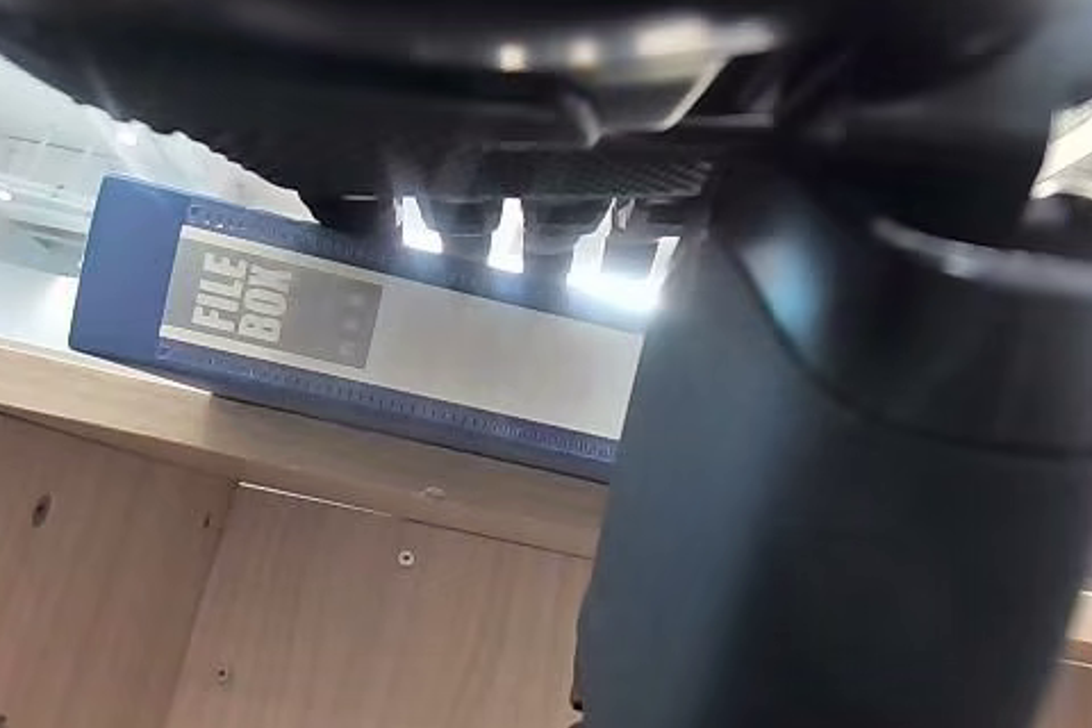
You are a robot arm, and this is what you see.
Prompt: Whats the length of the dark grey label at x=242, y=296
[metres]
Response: ~0.045 m

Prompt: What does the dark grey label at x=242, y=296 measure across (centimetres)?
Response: ~1.8 cm

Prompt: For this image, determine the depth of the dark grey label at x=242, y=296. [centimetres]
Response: ~14.5 cm

